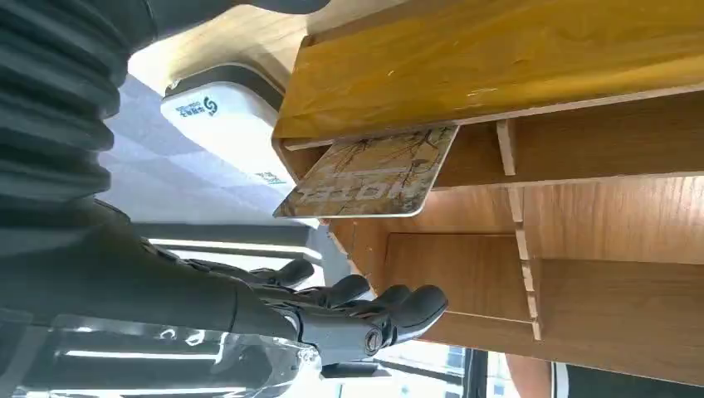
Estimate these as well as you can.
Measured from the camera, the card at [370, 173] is 12.2 cm away.
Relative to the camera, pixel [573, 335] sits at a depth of 20.6 cm.
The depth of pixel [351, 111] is 15.0 cm.
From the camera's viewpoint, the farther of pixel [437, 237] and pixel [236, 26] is pixel [437, 237].
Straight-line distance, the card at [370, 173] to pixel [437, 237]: 13.9 cm.
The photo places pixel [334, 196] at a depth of 11.9 cm.
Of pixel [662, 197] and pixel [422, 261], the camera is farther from pixel [422, 261].
